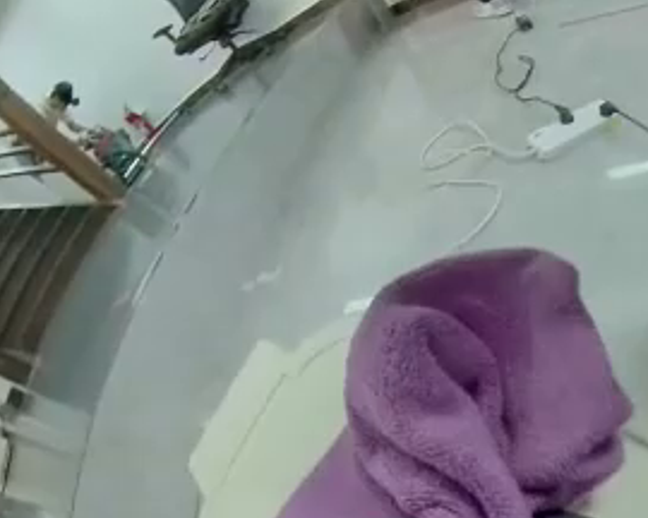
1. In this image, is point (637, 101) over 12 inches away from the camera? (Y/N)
Y
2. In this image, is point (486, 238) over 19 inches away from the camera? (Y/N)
Y
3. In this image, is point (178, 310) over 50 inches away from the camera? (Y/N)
N
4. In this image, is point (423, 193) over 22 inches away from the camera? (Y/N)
Y
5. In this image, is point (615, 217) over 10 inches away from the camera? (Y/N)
Y
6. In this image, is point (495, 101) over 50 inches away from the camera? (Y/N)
N
